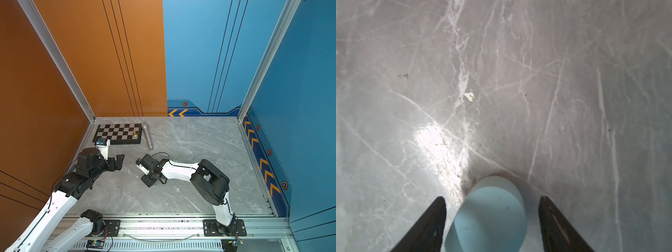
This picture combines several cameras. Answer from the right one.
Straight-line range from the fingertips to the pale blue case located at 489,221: 8 mm.
